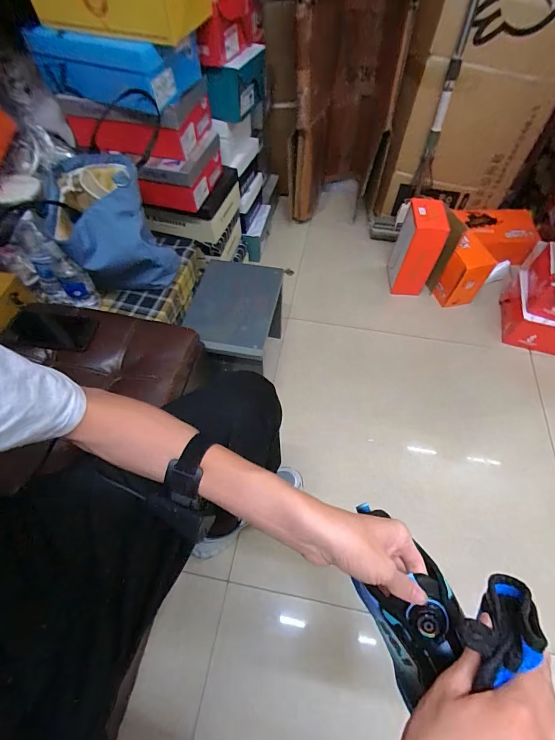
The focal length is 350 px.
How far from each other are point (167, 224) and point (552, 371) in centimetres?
128.4

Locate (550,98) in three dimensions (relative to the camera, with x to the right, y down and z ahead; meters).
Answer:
(0.803, -0.800, 1.045)

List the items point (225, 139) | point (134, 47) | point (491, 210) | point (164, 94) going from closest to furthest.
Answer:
point (134, 47) < point (164, 94) < point (225, 139) < point (491, 210)

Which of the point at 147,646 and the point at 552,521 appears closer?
the point at 147,646

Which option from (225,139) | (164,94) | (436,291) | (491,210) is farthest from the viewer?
(491,210)

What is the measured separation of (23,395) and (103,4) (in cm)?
85.8

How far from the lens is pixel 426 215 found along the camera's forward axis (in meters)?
1.08

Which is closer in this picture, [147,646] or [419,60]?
[147,646]

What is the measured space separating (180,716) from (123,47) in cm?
133.2

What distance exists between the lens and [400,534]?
343 millimetres

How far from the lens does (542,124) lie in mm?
1106

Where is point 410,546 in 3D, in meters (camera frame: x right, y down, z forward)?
(0.131, 0.175, 0.352)

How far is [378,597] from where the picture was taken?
35.7cm

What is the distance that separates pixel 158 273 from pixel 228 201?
414 millimetres

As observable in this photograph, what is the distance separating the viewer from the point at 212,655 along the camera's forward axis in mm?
740

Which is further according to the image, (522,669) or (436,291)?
(436,291)

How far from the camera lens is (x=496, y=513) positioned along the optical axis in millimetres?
905

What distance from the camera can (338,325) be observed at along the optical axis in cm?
123.1

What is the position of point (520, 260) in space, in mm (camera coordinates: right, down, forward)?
(924, -415, 1348)

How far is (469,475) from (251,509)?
829 mm

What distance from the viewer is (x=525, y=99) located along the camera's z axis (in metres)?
1.06

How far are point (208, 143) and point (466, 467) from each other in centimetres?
112.2

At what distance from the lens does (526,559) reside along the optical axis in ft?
2.81
